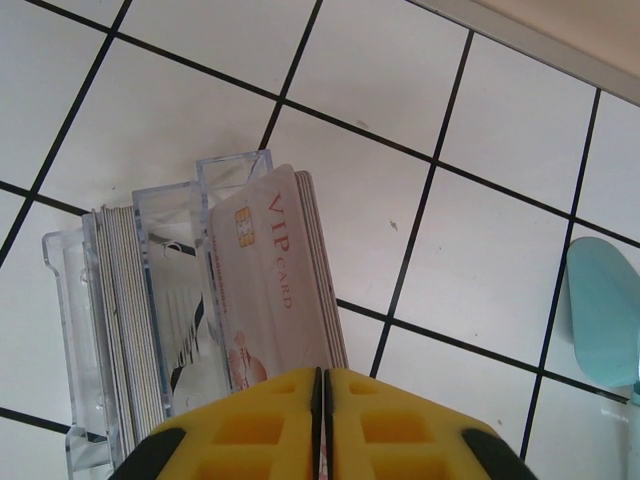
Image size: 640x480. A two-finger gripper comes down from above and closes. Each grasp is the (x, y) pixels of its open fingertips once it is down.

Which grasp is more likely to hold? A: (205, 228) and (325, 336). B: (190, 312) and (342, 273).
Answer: B

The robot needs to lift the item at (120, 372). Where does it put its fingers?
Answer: [[184, 303], [342, 263]]

